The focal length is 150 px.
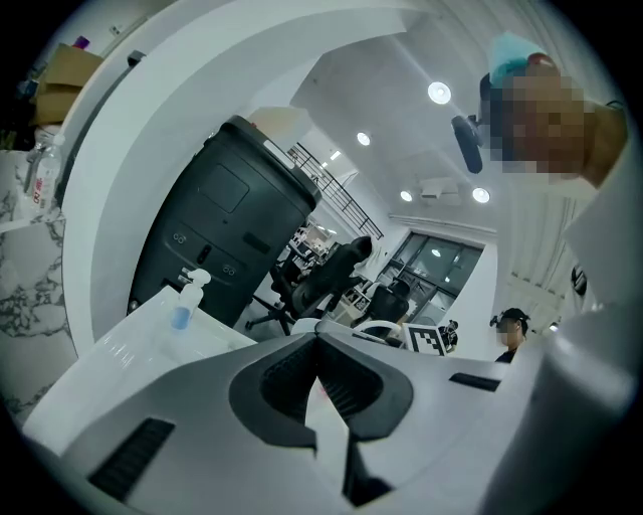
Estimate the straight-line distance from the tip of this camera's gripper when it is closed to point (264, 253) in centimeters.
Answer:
54.8

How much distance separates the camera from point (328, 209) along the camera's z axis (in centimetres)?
591.2

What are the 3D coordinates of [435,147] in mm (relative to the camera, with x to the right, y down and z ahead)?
(3269, -3106, 3091)

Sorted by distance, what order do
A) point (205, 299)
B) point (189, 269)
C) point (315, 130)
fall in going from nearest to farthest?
point (189, 269), point (205, 299), point (315, 130)

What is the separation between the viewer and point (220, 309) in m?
0.594

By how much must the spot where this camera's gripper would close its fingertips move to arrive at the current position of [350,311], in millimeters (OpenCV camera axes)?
(572, 972, 2648)

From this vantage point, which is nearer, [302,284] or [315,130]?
[302,284]

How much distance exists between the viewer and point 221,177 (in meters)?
0.436

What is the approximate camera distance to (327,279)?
105.2 cm

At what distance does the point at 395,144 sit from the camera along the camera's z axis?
12.722ft

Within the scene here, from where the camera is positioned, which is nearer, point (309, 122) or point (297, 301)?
point (297, 301)

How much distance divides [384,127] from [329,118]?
6.694 ft

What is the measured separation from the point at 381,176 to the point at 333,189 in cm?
207.2

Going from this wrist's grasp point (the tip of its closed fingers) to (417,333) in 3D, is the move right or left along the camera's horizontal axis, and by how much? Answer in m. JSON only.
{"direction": "right", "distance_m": 0.129}

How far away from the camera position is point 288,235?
644 mm

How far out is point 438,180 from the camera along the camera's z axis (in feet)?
12.767

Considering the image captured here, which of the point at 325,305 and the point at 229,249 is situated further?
the point at 325,305

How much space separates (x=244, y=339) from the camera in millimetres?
379

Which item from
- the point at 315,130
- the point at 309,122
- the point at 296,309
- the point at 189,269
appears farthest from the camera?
the point at 315,130

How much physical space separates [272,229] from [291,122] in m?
1.391

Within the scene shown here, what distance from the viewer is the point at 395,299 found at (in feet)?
4.433

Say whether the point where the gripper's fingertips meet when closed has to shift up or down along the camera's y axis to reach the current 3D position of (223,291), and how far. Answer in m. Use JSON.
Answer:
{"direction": "down", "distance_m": 0.089}

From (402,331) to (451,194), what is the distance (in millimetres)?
5790

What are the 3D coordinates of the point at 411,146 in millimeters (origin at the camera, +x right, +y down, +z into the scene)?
(2796, -3384, 3593)

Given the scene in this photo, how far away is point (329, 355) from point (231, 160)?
24.08 inches

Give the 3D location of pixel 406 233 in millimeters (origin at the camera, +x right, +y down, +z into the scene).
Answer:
(3860, -1046, 6171)

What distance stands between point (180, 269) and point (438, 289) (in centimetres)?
585.3
